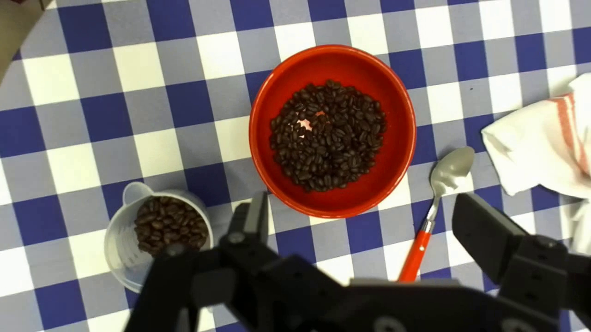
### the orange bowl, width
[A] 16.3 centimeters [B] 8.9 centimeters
A

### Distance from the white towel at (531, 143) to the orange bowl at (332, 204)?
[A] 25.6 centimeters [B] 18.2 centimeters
A

